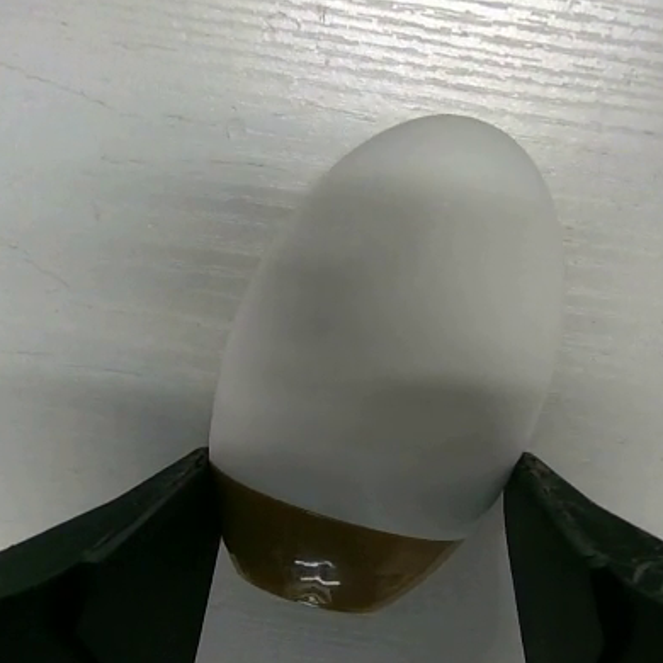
I need the approach-axis distance from the fingertips to the white egg-shaped makeup sponge. Answer: That'd be 1.0 cm.
how much left or right till im lined up with the white egg-shaped makeup sponge Answer: Should be 0.6 cm right.
